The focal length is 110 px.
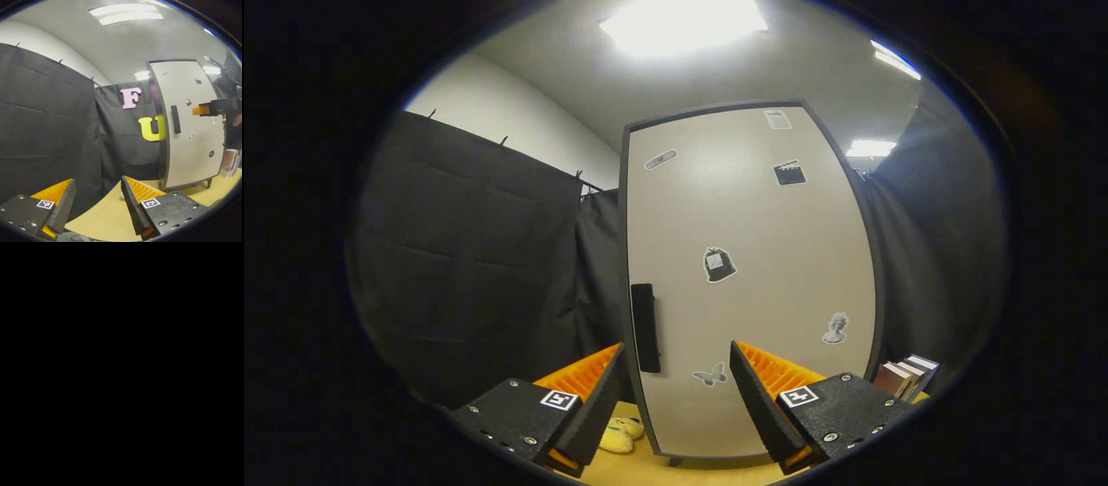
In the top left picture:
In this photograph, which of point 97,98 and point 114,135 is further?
point 97,98

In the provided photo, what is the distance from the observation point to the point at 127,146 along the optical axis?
42.10 inches

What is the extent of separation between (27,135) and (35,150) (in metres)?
0.130

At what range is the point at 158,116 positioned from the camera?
2.268 ft

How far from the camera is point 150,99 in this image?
1.318m

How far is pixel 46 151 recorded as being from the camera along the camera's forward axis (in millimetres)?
583

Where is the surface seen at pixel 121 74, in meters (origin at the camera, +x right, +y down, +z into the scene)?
(0.097, -1.631, 3.072)

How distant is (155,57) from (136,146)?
2.635 metres

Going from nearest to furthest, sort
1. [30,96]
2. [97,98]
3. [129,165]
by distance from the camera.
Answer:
[30,96], [129,165], [97,98]

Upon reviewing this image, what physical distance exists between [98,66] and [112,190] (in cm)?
302.5

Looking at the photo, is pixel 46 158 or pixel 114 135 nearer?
pixel 46 158

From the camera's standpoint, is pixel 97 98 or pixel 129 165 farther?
pixel 97 98

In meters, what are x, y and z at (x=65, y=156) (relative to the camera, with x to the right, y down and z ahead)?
(-0.427, 0.327, 0.718)

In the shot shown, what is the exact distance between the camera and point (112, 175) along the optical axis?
39.98 inches

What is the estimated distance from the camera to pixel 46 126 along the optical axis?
2.052 ft

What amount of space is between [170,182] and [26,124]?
940 millimetres

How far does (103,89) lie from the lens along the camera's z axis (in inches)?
57.62

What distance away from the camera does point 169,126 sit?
49.8cm

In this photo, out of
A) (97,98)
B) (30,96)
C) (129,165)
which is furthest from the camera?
(97,98)

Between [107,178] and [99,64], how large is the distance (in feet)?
9.392

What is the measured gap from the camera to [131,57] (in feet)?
7.571

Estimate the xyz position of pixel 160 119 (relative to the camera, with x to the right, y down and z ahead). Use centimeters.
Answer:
(24.6, -1.1, 63.3)

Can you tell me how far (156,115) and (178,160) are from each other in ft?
2.735
